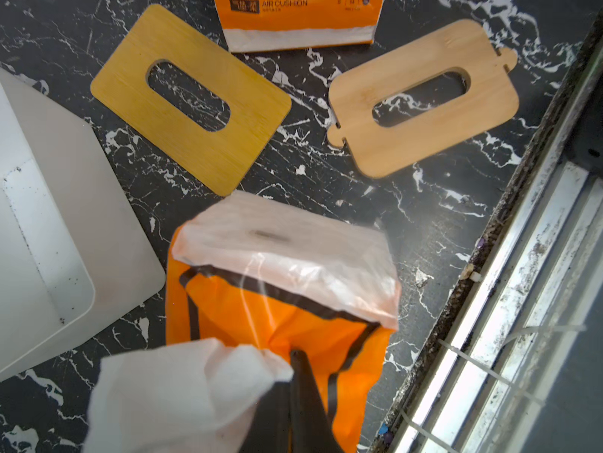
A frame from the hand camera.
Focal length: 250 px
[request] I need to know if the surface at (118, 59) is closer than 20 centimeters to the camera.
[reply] No
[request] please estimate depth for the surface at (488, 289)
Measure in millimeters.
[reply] 249 millimeters.
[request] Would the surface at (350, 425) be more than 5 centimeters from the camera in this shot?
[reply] Yes
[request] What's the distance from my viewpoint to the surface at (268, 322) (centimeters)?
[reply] I'd say 8.7 centimeters.
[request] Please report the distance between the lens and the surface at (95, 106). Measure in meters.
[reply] The depth is 0.273 meters.
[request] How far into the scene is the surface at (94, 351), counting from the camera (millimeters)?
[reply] The surface at (94, 351) sits about 251 millimeters away.
